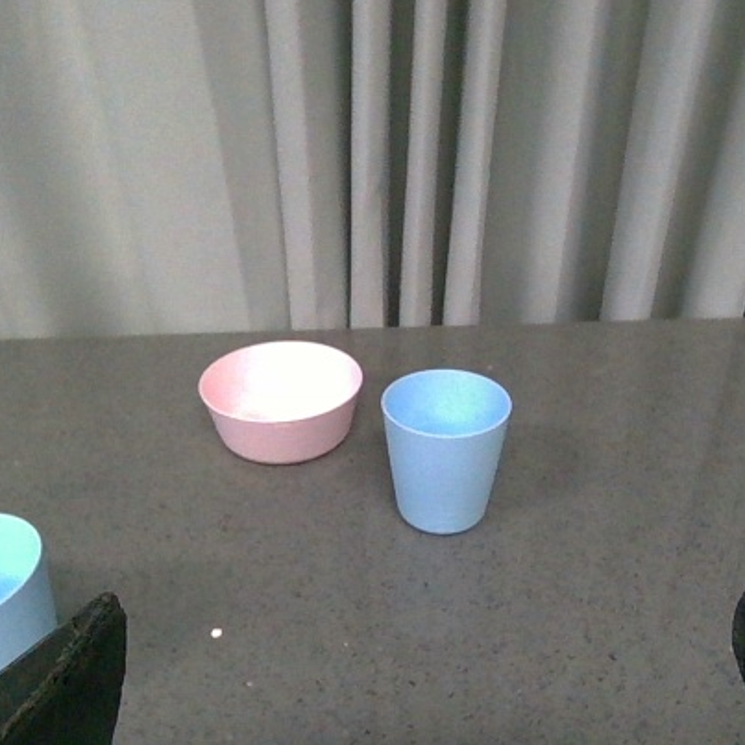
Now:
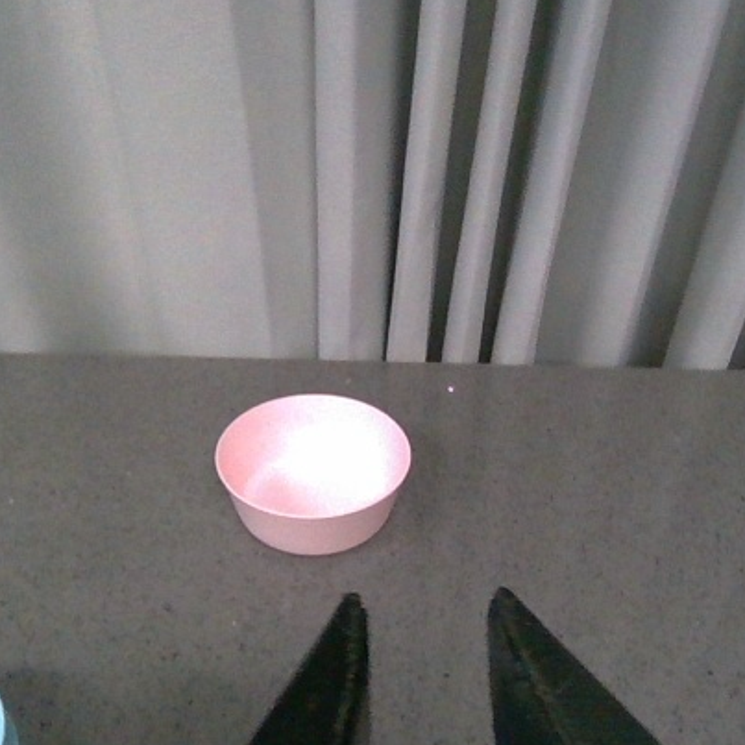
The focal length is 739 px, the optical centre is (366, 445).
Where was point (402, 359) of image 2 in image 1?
[363, 325]
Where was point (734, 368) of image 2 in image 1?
[656, 318]
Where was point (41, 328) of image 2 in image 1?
[50, 316]
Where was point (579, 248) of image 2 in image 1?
[509, 218]
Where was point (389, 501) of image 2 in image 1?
[346, 414]
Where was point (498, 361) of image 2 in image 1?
[448, 323]
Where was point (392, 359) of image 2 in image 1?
[355, 326]
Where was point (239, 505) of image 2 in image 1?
[219, 422]
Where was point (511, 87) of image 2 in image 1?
[432, 79]
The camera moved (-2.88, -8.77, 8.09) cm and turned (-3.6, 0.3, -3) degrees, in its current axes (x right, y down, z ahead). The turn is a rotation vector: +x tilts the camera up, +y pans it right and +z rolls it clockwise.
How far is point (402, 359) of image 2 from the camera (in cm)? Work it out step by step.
In image 1: (363, 325)
Lens distortion: small
Corrected for the turn = (363, 325) rotated by (3.6, -0.3, 3) degrees = (367, 277)
Parallax in y = 277 - 359 = -82 px
Pixels from centre = 277 - 445 = -168 px
Depth = (focal length × move down - pixels from centre × move ahead) / parallax = (739 × (-8.77) - (-168) × 8.09) / (-82) = (-6481.03 - (-1359.12)) / (-82) = -5121.91 / (-82) = 62.5 cm
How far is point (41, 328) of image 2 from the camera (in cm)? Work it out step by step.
In image 1: (50, 316)
Lens distortion: small
Corrected for the turn = (50, 316) rotated by (3.6, -0.3, 3) degrees = (50, 250)
Parallax in y = 250 - 328 = -78 px
Pixels from centre = 250 - 445 = -195 px
Depth = (focal length × move down - pixels from centre × move ahead) / parallax = (739 × (-8.77) - (-195) × 8.09) / (-78) = (-6481.03 - (-1577.55)) / (-78) = -4903.48 / (-78) = 62.9 cm
